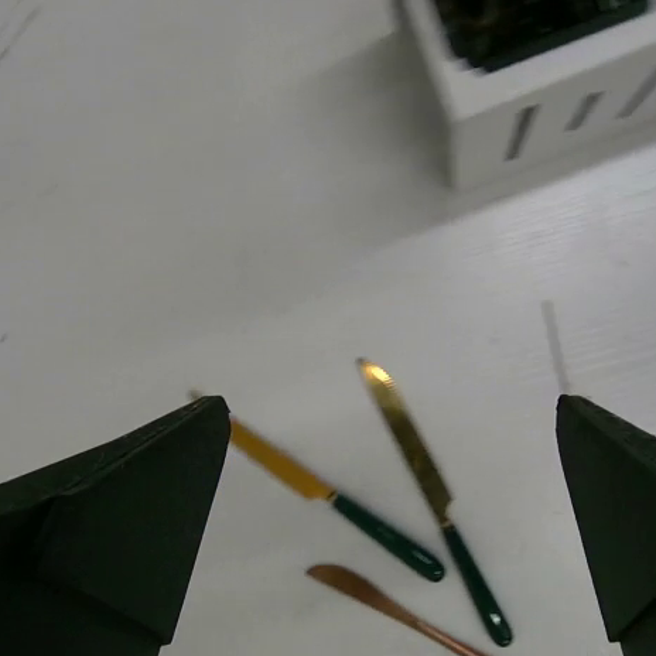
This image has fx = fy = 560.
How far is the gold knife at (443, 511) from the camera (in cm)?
34.5
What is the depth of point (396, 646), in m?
0.35
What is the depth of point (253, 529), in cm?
35.4
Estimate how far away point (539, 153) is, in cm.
30.0
